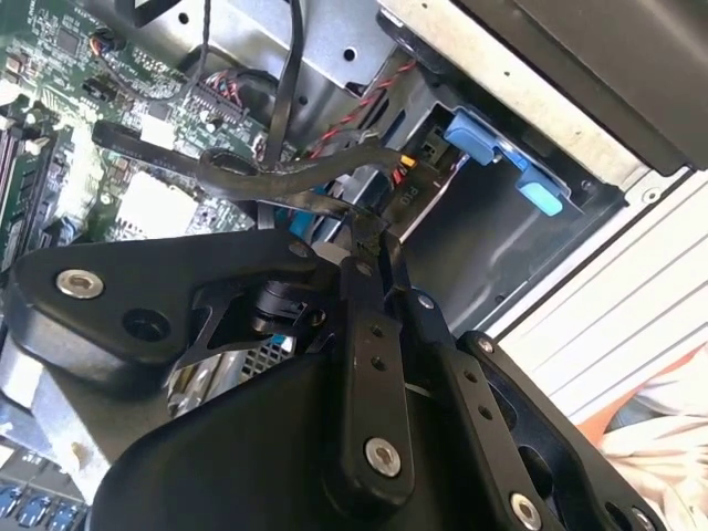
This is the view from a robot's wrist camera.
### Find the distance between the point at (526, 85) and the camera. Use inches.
Roughly 4.6 in.

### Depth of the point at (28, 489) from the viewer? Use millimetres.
It's roughly 313 mm from the lens.

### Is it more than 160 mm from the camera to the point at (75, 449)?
No.

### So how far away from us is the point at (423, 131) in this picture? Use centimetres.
Roughly 14.0 cm.

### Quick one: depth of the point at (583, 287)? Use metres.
0.357 m from the camera.

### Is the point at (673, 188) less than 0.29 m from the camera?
Yes.

